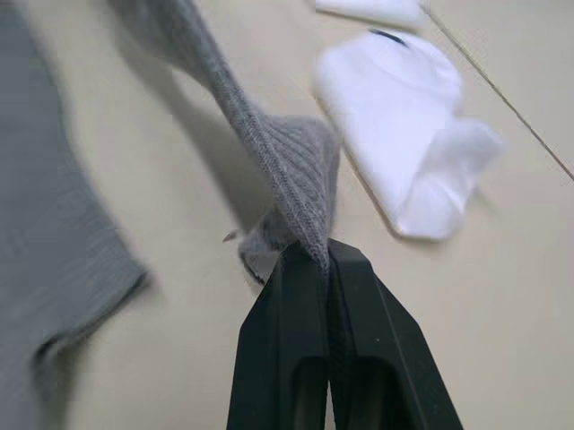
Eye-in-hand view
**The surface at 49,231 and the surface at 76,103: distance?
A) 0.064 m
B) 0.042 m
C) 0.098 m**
A

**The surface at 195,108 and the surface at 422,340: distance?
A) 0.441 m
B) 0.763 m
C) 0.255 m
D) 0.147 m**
D

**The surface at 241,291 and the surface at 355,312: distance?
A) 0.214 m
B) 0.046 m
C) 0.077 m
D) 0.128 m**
C

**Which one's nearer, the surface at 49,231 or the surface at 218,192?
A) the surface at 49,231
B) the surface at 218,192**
A

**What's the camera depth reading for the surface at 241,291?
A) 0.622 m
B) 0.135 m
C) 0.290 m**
B

